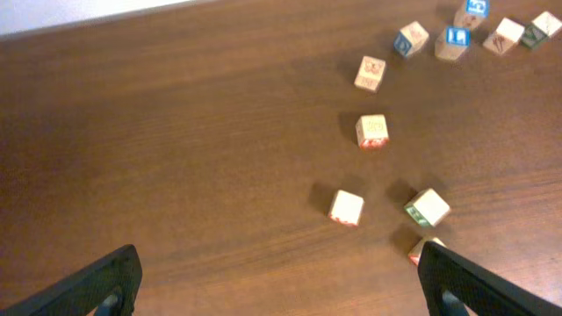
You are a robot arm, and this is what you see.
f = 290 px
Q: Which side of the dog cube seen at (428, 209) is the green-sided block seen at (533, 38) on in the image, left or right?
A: right
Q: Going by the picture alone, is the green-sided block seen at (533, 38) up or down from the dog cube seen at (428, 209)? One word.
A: up
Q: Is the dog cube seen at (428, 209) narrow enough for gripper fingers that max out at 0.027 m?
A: no
